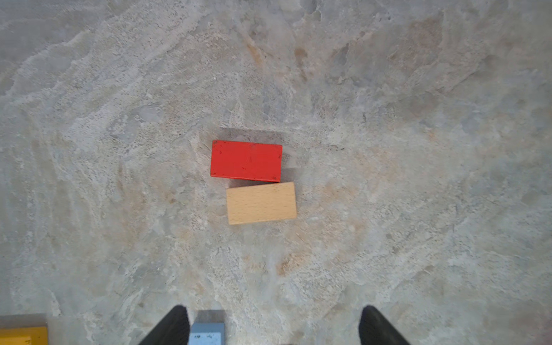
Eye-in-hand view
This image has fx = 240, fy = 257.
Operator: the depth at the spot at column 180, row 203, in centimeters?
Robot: 22.1 cm
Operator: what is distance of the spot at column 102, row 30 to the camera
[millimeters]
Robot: 228 mm
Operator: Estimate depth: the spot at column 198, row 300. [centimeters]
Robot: 21.6 cm
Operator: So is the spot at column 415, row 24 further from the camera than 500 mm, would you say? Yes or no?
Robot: no
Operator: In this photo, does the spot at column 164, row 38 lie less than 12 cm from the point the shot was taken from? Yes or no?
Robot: no
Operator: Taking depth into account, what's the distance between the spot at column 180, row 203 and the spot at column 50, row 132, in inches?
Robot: 5.3 in
